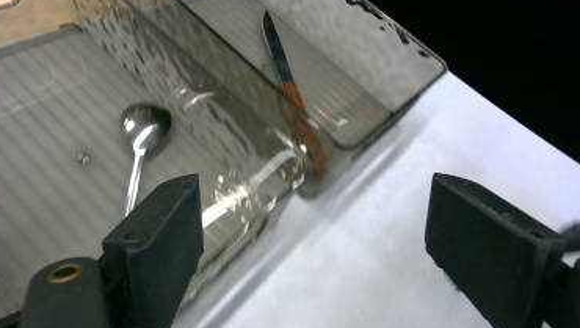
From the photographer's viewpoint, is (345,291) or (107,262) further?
(345,291)

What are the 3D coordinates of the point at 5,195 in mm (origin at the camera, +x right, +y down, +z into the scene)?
(-184, 20, 217)

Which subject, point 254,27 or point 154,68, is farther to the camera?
point 254,27

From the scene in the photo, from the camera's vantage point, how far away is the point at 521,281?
0.068 m

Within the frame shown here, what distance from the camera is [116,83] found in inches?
11.21

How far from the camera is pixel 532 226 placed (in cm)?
7.0

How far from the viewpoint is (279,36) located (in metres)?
0.374

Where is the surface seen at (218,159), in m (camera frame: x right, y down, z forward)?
(-0.057, -0.004, 0.272)

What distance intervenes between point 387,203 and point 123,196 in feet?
0.692

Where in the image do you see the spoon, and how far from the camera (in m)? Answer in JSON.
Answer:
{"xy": [143, 132], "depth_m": 0.261}

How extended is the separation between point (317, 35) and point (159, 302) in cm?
34.7

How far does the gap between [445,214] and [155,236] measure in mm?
72

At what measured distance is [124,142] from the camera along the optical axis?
259 millimetres

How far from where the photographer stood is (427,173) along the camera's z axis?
326mm

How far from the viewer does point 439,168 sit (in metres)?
0.334

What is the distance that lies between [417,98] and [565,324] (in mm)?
227

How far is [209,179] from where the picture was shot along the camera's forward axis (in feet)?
0.856

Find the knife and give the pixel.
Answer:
(289, 83)

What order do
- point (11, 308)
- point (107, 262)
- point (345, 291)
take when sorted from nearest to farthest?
point (107, 262), point (11, 308), point (345, 291)
